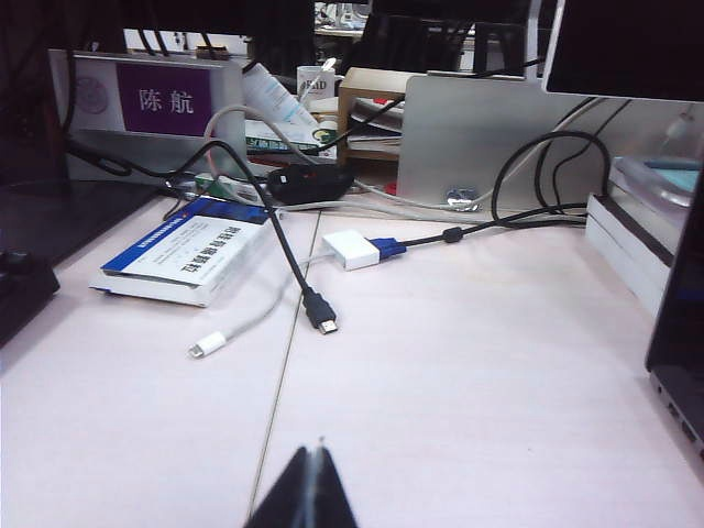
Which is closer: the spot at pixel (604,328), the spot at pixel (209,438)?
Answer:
spot at pixel (209,438)
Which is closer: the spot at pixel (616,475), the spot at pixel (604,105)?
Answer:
spot at pixel (616,475)
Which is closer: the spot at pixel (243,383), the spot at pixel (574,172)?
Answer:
spot at pixel (243,383)
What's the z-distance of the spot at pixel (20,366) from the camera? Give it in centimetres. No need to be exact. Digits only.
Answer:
35
